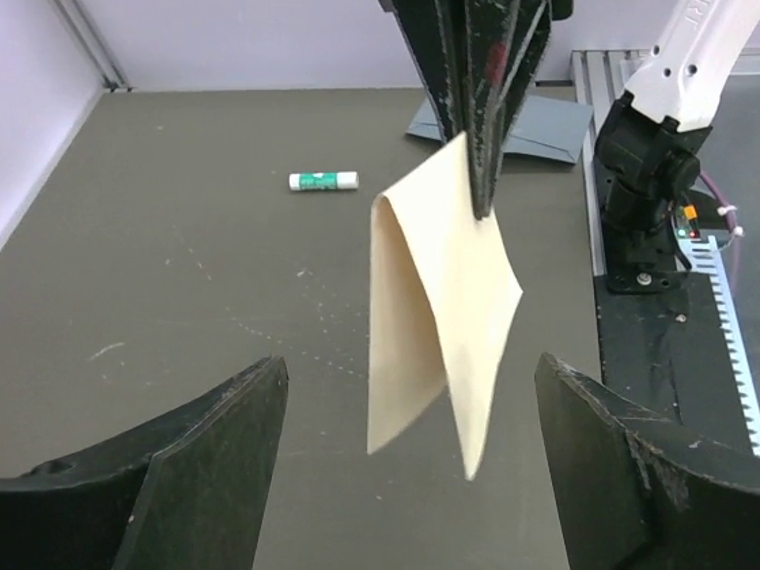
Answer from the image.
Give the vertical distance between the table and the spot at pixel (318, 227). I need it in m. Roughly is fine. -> 0.00 metres.
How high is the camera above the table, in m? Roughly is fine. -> 0.46 metres.
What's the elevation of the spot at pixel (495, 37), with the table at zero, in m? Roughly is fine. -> 0.37 metres.
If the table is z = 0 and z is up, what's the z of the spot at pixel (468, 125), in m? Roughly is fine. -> 0.34 metres.
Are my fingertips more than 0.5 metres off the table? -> No.
